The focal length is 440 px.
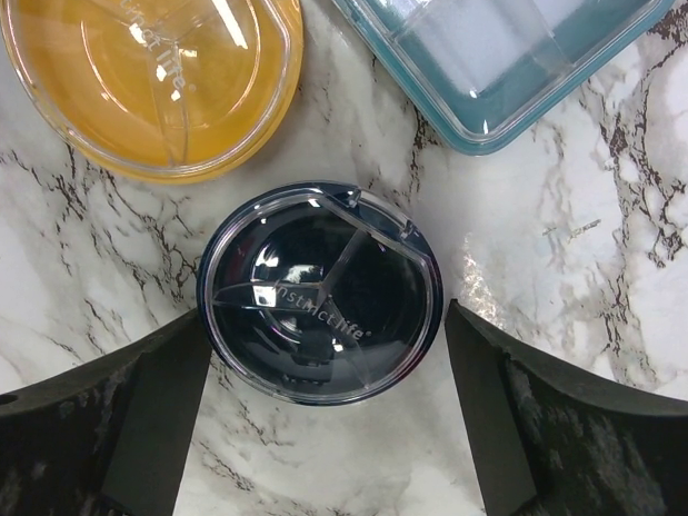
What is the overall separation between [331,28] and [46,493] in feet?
0.401

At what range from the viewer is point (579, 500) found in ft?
0.224

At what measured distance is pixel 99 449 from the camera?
0.265 ft

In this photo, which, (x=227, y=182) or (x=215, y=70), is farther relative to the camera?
(x=227, y=182)

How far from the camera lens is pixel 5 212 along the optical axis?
14.3 centimetres

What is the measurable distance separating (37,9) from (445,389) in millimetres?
170

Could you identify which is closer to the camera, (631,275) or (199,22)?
(199,22)

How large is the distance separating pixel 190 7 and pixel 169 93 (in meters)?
0.023

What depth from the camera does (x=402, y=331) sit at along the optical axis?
133 millimetres

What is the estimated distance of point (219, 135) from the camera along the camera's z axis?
121 mm

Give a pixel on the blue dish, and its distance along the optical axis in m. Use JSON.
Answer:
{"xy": [321, 294], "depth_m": 0.129}

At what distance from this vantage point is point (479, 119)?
0.388 feet

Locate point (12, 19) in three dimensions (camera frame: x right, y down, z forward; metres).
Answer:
(-0.081, -0.058, 0.106)

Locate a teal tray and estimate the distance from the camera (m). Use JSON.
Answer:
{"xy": [510, 49], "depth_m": 0.117}

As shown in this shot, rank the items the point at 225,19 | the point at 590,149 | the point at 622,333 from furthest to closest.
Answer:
the point at 622,333 > the point at 590,149 > the point at 225,19

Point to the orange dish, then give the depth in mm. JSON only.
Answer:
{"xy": [149, 71], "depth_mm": 117}

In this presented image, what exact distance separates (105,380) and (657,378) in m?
0.182

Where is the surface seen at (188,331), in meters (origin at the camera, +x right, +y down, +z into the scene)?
(-0.045, 0.021, 0.125)

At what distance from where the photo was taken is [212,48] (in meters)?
0.114

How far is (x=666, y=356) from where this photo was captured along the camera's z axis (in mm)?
158

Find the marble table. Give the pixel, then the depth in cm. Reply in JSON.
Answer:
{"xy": [610, 266], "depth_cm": 14.6}
